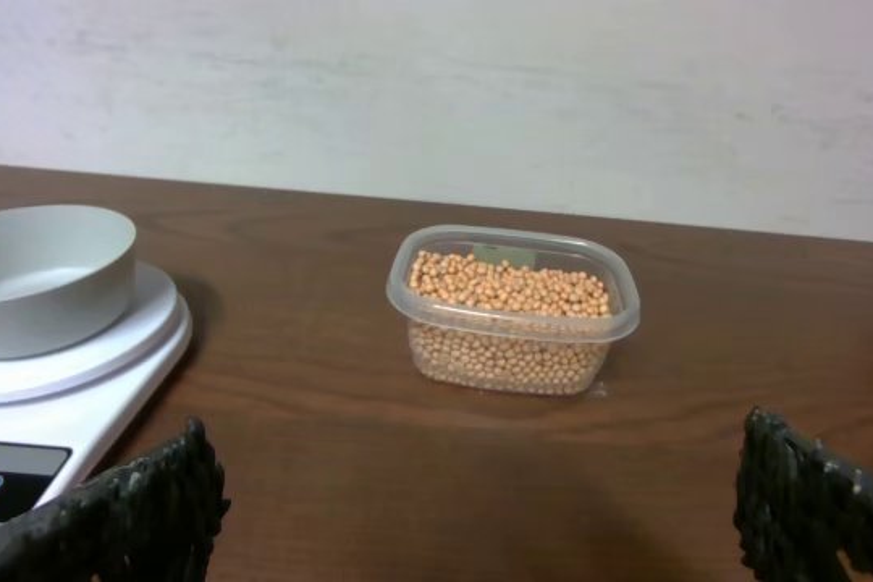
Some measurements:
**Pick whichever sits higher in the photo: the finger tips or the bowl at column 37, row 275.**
the bowl at column 37, row 275

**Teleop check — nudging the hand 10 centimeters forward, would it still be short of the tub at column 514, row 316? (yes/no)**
yes

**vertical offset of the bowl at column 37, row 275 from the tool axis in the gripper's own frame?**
down by 6.4 centimeters

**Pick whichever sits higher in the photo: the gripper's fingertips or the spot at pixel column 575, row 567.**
the gripper's fingertips

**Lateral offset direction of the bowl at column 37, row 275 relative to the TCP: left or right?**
left

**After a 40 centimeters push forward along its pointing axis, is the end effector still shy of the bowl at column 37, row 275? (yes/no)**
no

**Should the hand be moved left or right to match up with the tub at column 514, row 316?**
right

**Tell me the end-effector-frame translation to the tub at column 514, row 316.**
right by 2.5 centimeters, then down by 7.0 centimeters, then forward by 20.0 centimeters

